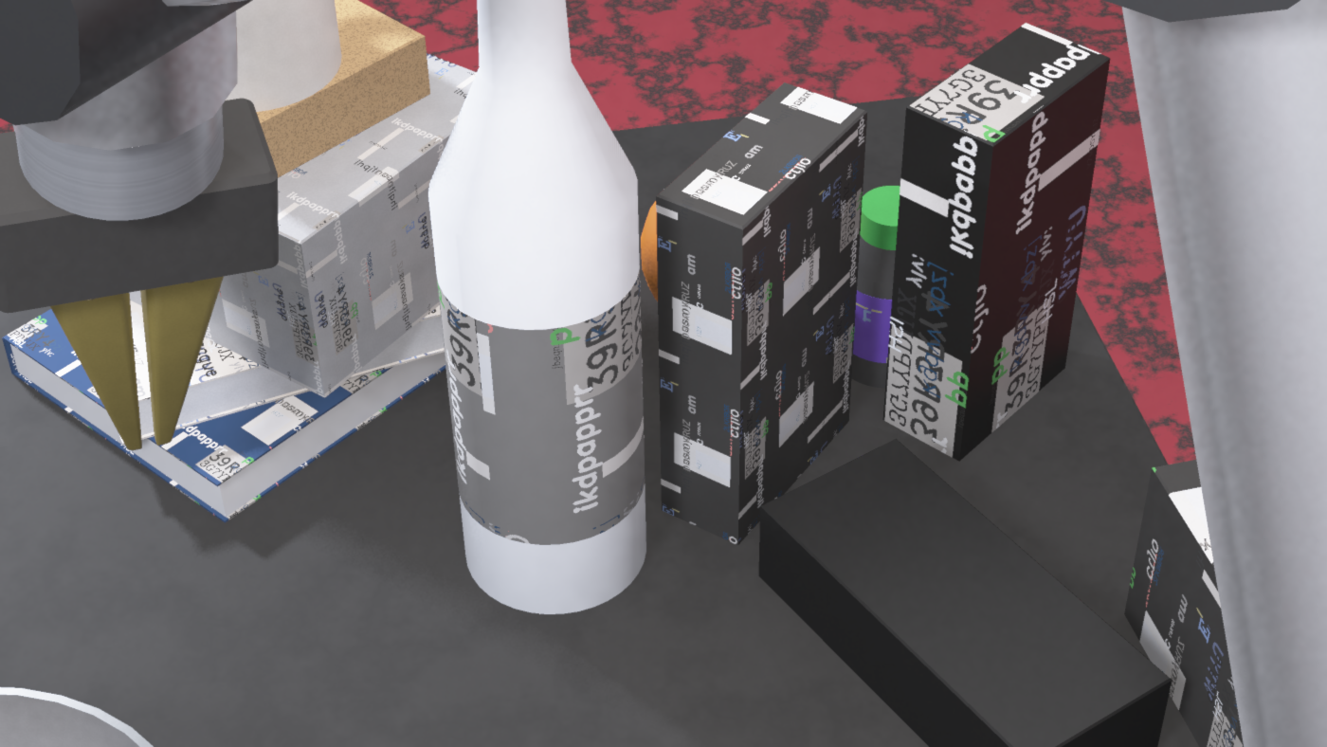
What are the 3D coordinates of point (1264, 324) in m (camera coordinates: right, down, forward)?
(0.120, -0.010, 0.425)

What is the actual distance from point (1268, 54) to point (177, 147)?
38.5cm

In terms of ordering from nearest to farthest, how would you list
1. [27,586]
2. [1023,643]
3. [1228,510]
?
1. [1228,510]
2. [1023,643]
3. [27,586]

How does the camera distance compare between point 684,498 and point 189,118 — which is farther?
point 684,498

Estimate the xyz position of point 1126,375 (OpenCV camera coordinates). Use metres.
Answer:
(0.443, 0.002, 2.040)

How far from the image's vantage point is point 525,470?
2.677 ft

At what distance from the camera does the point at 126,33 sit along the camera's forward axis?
23.19 inches

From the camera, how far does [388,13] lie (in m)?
2.559

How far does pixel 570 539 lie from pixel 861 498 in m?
0.118

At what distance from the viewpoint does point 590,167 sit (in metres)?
0.747

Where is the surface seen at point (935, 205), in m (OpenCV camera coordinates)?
(0.110, -0.068, 0.861)

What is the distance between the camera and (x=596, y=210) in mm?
751

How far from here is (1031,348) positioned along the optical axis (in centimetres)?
93.9

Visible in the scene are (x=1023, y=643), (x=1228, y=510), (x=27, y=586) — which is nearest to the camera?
(x=1228, y=510)

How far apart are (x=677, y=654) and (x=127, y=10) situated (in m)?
0.373

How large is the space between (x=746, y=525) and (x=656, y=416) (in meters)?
0.086

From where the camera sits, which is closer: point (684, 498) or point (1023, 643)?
point (1023, 643)

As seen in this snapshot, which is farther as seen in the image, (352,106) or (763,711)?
(352,106)

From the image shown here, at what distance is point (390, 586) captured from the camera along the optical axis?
88.0 centimetres

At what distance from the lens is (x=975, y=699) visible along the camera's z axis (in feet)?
2.547

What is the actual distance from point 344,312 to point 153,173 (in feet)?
0.730

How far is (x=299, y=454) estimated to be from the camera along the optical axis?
931 millimetres

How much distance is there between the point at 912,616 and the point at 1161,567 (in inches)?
3.88
